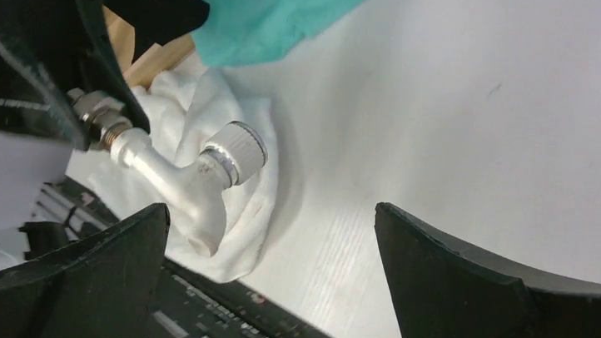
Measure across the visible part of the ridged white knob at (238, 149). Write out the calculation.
Actual span ≈ 3.5 cm
Endpoints: (222, 129), (256, 172)
Span in the image = √((256 - 222)² + (172 - 129)²) = 55 px
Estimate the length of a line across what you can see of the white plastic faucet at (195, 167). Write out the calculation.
Actual span ≈ 6.8 cm
Endpoints: (164, 196), (244, 124)
Span in the image = √((244 - 164)² + (196 - 124)²) = 108 px
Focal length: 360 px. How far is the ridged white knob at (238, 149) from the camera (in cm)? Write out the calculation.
Depth = focal length × actual span / span in the image = 360 × 3.5 / 55 = 22.9 cm
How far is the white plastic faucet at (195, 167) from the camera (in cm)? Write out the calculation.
Depth = focal length × actual span / span in the image = 360 × 6.8 / 108 = 22.7 cm
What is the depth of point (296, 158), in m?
0.47
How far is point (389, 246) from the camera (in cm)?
13.0
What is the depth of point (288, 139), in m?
0.48
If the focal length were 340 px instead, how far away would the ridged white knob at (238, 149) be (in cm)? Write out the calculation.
Depth = focal length × actual span / span in the image = 340 × 3.5 / 55 = 21.6 cm
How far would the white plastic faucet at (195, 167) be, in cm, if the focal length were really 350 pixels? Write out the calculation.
Depth = focal length × actual span / span in the image = 350 × 6.8 / 108 = 22.0 cm
